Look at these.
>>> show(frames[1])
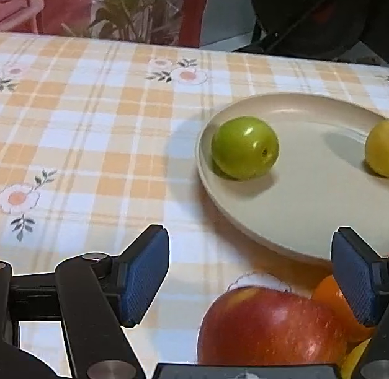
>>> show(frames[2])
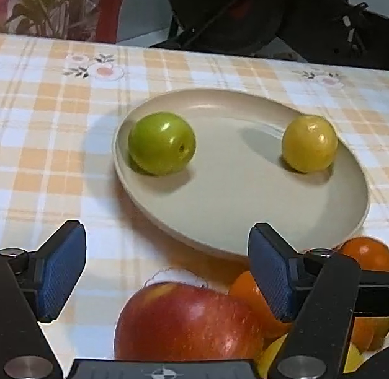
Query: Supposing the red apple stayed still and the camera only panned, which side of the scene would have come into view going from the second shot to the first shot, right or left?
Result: left
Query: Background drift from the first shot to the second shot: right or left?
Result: left
